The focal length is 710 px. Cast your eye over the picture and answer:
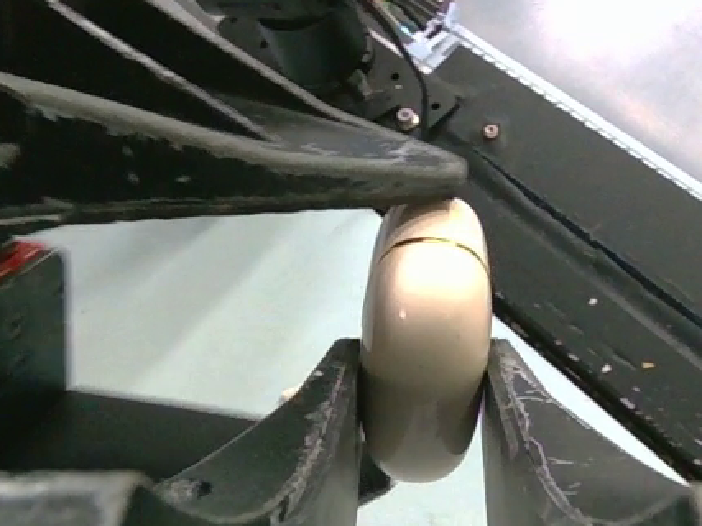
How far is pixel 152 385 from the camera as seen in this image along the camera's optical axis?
1.408 ft

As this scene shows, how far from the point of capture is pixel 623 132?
16.32 inches

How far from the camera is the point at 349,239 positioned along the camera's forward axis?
43.8cm

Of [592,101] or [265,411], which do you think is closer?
[265,411]

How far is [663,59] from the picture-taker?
43.1cm

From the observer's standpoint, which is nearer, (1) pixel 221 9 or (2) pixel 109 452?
(2) pixel 109 452

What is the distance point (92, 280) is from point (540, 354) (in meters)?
0.289

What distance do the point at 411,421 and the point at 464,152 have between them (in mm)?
336

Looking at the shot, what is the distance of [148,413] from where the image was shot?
16.5cm

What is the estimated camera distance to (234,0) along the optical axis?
40.5cm

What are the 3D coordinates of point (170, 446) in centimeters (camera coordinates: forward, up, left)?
(15.6, -3.9, 3.8)

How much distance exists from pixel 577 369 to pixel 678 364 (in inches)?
2.00

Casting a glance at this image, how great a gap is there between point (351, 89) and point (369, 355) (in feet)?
1.211

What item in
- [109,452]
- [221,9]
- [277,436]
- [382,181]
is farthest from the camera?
[221,9]

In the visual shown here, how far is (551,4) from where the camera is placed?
1.564ft

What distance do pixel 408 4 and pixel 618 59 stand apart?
0.157m

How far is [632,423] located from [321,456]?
11.68 inches

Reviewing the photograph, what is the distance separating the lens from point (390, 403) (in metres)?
0.122

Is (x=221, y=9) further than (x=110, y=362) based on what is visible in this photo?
No

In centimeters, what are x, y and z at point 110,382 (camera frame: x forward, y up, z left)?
(43.8, -7.1, 14.0)

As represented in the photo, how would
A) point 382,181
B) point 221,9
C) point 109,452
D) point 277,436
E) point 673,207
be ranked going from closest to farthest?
1. point 277,436
2. point 382,181
3. point 109,452
4. point 673,207
5. point 221,9

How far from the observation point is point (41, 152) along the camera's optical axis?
87 millimetres

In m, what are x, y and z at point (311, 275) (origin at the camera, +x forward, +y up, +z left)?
(0.434, -0.008, 0.022)
